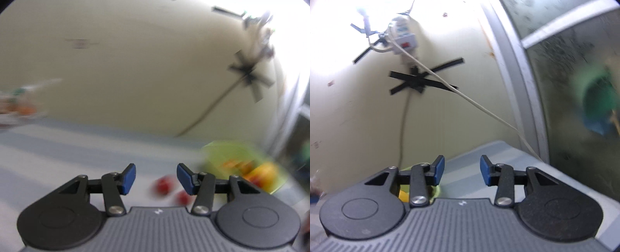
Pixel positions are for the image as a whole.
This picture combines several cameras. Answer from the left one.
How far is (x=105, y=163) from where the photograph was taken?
0.823 ft

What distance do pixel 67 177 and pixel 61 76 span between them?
0.860 ft

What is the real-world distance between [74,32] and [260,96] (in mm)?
620

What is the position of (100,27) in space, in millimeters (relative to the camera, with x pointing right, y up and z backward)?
(-142, 252, -255)

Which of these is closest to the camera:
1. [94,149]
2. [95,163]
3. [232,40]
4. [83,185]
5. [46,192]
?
[83,185]

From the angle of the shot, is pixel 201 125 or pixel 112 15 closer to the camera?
pixel 112 15

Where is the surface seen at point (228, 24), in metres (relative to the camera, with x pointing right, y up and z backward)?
(0.198, 0.312, -0.289)

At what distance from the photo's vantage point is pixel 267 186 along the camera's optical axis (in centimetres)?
20.2

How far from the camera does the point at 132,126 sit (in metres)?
0.397

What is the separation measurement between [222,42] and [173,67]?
0.550 feet

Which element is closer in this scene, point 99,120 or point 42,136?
point 42,136

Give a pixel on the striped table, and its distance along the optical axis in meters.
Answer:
(58, 155), 0.227 meters

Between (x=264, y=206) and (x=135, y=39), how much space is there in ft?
1.210

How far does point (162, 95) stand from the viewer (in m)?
0.370

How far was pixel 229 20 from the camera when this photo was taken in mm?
283

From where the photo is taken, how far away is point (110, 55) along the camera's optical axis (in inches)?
11.64

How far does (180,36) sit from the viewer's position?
0.984 feet

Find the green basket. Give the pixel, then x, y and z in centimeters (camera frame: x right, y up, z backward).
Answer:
(229, 153), at (18.1, -5.3, -33.9)

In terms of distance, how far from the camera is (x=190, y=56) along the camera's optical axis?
0.330m
